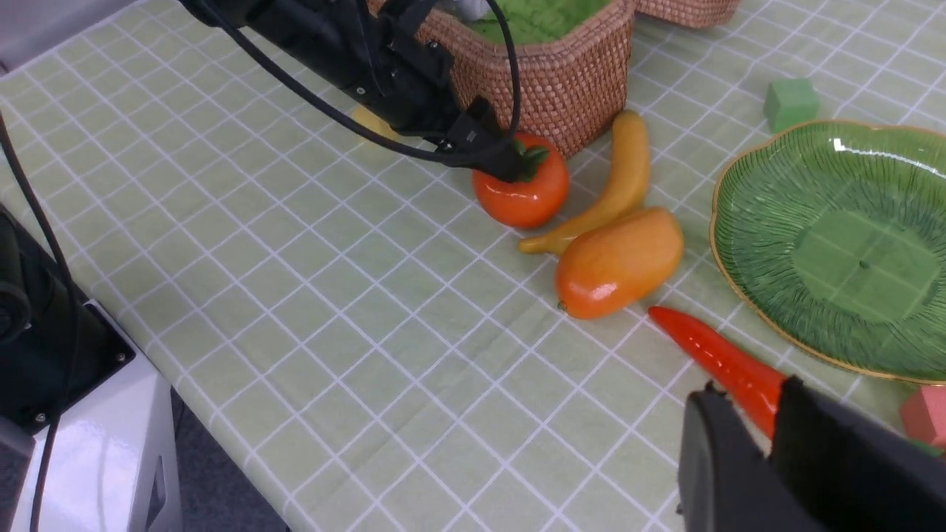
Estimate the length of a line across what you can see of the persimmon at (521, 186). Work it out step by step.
Actual size ≈ 7.9 cm
Edges: (489, 215), (559, 153)
Size in the image = sqrt((559 - 489)^2 + (215 - 153)^2) = 94 px
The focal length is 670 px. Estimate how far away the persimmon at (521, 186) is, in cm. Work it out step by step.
Depth = focal length * actual size / size in the image = 670 * 7.9 / 94 = 56.3 cm
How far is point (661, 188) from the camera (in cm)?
61.1
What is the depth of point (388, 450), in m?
0.491
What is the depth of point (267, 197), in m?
0.653
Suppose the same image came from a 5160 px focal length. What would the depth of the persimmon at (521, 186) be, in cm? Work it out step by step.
Depth = focal length * actual size / size in the image = 5160 * 7.9 / 94 = 433.7 cm
